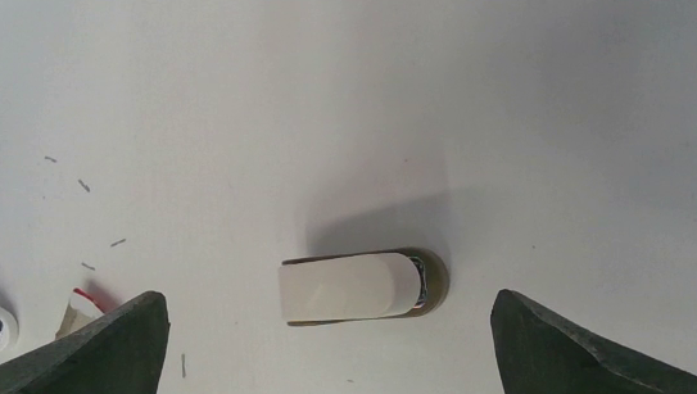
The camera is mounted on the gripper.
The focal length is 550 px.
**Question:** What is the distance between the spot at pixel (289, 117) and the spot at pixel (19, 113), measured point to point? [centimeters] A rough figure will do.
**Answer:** approx 22 centimeters

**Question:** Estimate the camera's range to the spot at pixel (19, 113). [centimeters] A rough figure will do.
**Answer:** It's 36 centimeters away.

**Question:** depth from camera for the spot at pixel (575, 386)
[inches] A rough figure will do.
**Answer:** That's 4 inches.

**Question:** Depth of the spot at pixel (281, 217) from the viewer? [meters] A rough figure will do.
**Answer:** That's 0.25 meters.

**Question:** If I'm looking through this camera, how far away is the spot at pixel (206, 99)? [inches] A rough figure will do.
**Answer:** Roughly 11 inches from the viewpoint.

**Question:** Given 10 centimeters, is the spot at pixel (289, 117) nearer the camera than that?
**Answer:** no

